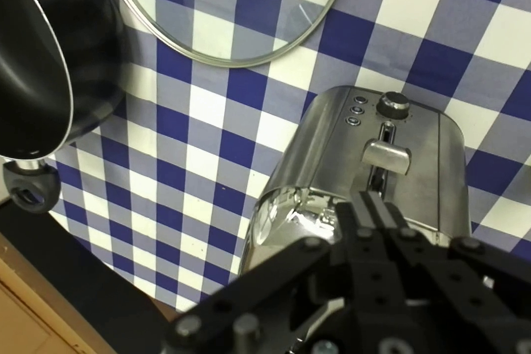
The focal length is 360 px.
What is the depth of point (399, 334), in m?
0.075
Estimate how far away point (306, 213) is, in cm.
23.6
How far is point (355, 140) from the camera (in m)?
0.275
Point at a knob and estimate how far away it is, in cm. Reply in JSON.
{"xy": [393, 105], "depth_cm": 29.9}
